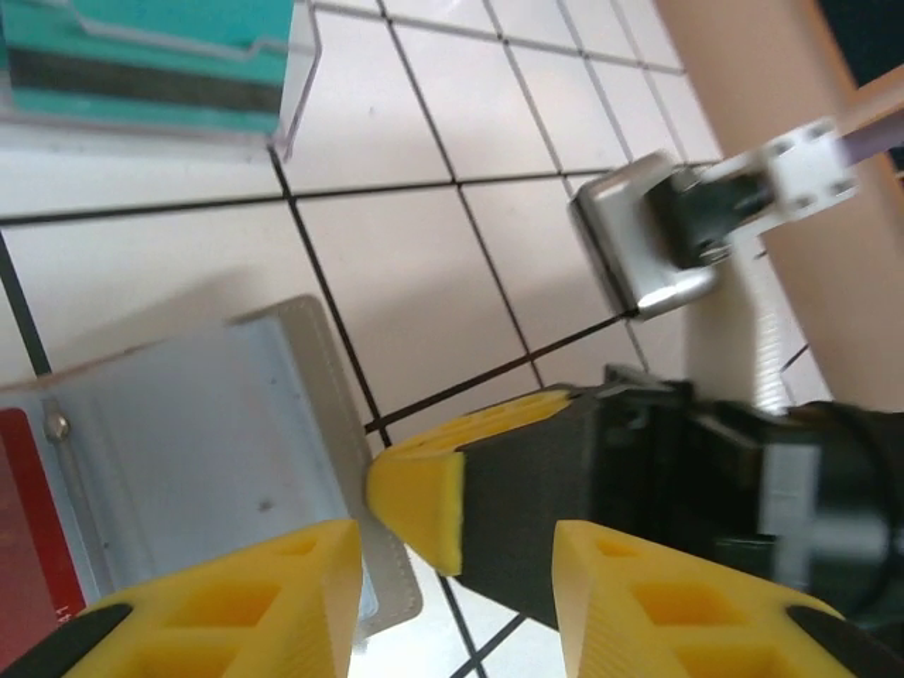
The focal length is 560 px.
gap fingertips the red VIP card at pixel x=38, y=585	106 mm
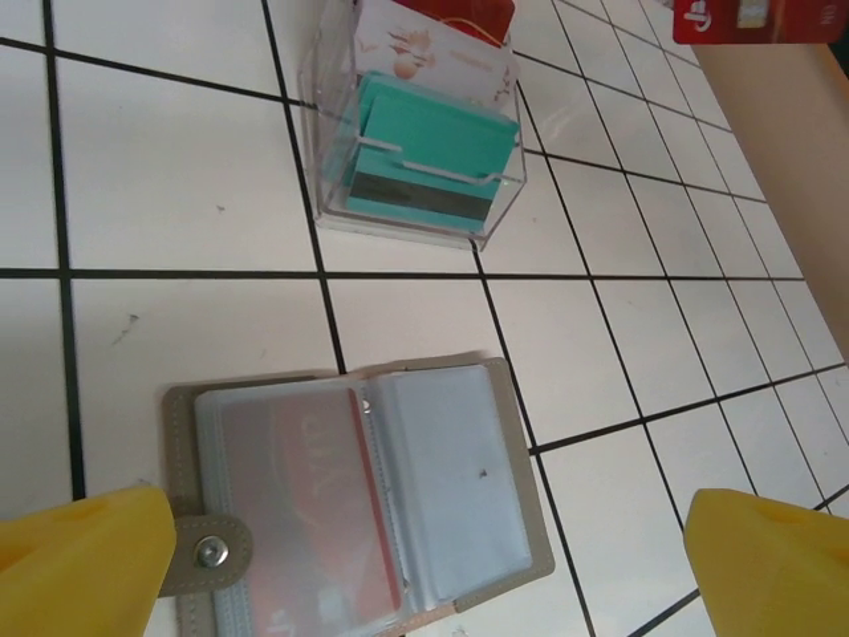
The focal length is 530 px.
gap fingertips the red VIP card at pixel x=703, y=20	201 mm
